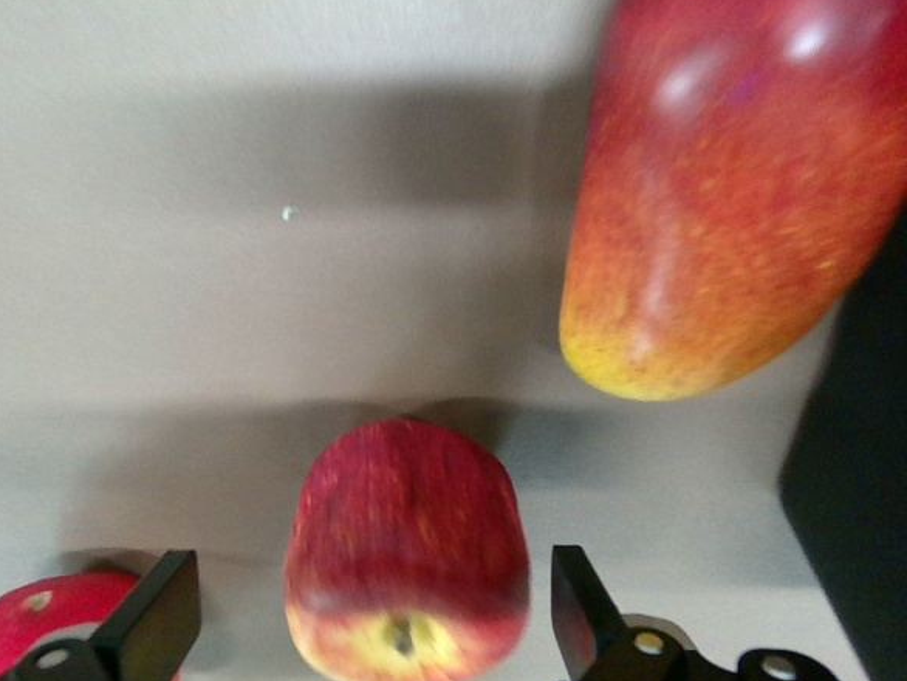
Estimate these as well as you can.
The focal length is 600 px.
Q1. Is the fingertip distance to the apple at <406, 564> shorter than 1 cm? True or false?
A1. false

